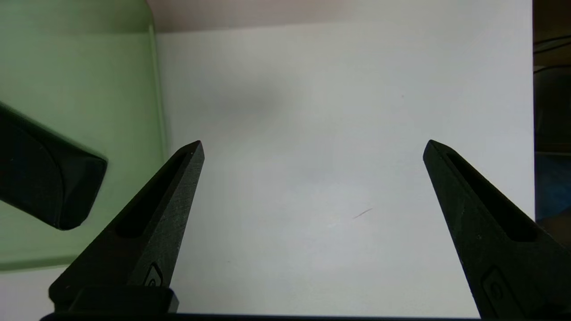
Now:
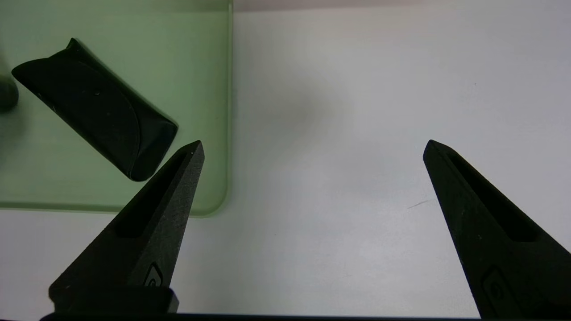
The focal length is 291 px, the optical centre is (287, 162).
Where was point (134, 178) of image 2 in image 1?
[63, 226]
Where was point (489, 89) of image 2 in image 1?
[414, 98]
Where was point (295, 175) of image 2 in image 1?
[242, 198]
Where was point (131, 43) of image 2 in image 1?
[35, 70]
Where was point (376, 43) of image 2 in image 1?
[308, 59]
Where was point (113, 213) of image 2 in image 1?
[40, 264]
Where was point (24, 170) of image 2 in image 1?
out of view
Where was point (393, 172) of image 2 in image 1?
[336, 184]
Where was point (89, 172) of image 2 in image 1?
[1, 223]
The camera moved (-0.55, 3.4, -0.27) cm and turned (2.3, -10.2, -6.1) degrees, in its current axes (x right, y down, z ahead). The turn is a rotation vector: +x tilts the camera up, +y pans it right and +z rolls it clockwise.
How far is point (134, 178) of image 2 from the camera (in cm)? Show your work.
Match in image 1: (63, 226)
Lens distortion: small
Without the rotation = (63, 226) rotated by (-2.3, 10.2, 6.1) degrees = (130, 211)
Disparity in y = 211 - 178 = 33 px
Pixels from centre = 211 - 162 = 49 px
Depth = (focal length × move down - pixels from centre × move ahead) / disparity = (291 × 3.4 - 49 × (-0.27)) / 33 = (989.4 - (-13.23)) / 33 = 1002.63 / 33 = 30.4 cm
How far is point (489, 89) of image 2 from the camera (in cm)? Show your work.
Match in image 1: (414, 98)
Lens distortion: small
Without the rotation = (414, 98) rotated by (-2.3, 10.2, 6.1) degrees = (487, 122)
Disparity in y = 122 - 89 = 33 px
Pixels from centre = 122 - 162 = -40 px
Depth = (focal length × move down - pixels from centre × move ahead) / disparity = (291 × 3.4 - (-40) × (-0.27)) / 33 = (989.4 - 10.8) / 33 = 978.6 / 33 = 29.7 cm
